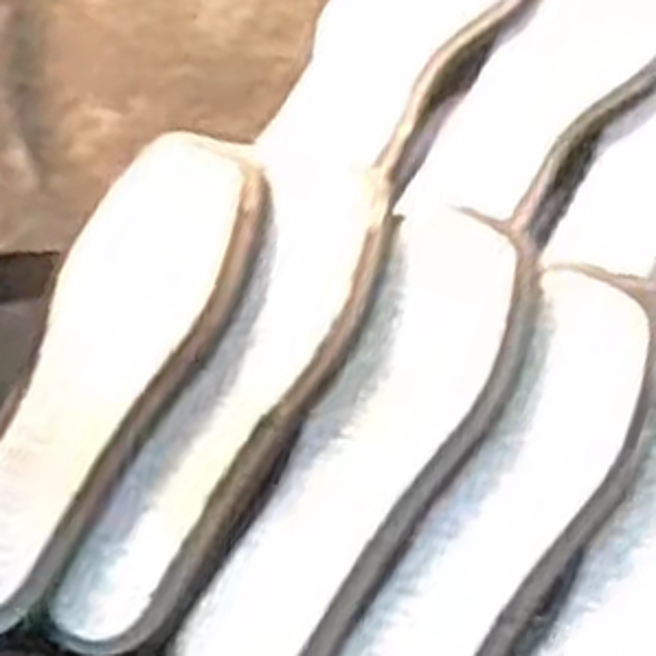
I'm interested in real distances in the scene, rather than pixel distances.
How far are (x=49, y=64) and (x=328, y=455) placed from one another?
11.70 inches

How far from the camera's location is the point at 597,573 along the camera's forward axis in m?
0.594

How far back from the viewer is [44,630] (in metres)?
0.612

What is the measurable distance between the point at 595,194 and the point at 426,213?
0.081m

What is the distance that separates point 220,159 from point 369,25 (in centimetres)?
12.4

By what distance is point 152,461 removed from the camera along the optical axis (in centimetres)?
63.2

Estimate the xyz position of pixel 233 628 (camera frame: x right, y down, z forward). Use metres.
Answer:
(-0.036, 0.116, 0.603)

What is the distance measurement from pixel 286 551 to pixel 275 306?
104 millimetres

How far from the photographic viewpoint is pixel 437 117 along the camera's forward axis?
72.3 centimetres

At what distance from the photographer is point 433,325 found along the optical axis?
641 millimetres

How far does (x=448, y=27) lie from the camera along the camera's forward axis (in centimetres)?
76.6

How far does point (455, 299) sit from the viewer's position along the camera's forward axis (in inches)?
25.36

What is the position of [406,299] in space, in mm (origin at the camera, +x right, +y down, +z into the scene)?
(33, -12, 648)

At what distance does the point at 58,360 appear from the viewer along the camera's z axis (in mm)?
656

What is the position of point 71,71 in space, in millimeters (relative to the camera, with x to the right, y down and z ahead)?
(-128, -128, 816)

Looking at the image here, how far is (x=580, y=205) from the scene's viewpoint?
27.39 inches

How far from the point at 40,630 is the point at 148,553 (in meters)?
0.050
